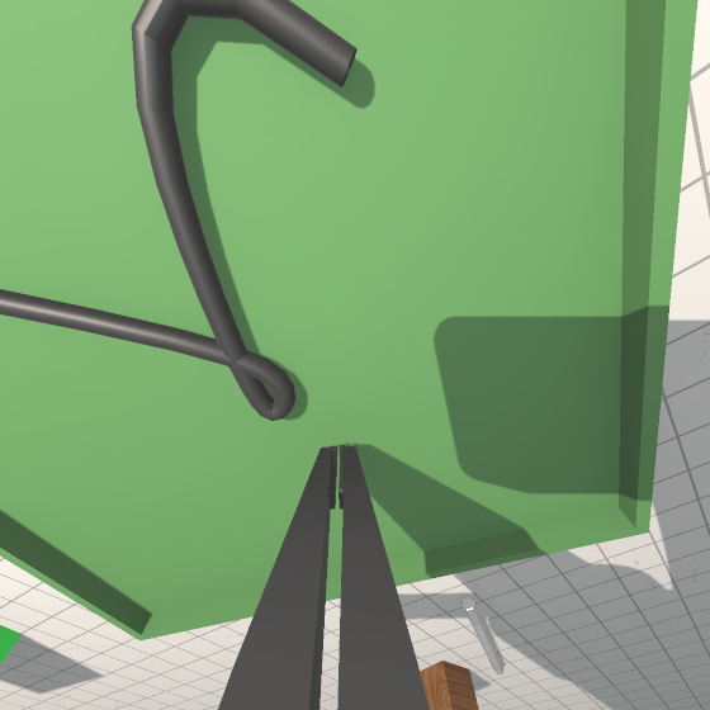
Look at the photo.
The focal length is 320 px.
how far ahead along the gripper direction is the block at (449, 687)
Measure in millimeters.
roughly 5 millimeters
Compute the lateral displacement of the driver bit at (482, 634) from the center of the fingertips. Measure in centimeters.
6.8 centimeters right
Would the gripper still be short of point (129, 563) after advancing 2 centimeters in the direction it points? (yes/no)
no
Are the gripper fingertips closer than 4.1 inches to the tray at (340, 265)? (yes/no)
yes
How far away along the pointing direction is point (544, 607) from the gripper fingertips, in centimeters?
roughly 1.4 centimeters
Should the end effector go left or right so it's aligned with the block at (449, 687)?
right
